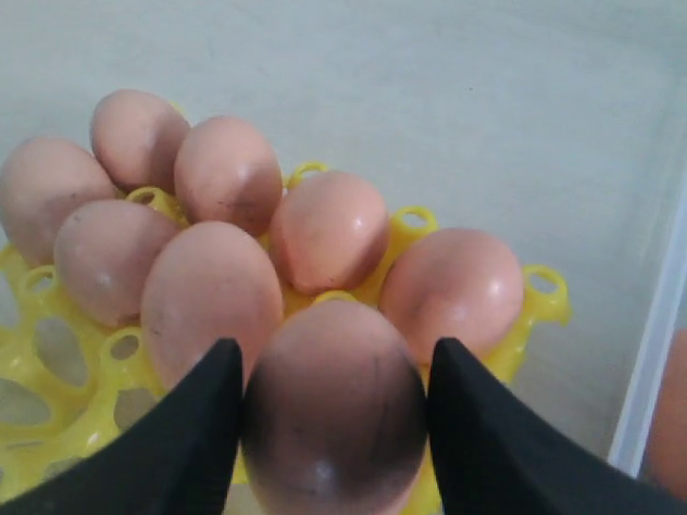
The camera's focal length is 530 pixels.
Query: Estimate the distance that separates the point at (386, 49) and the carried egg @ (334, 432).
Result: 11.7 in
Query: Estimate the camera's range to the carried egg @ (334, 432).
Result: 3.8 in
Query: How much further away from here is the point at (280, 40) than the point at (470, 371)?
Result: 10.3 in
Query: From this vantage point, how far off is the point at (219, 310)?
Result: 6.1 in
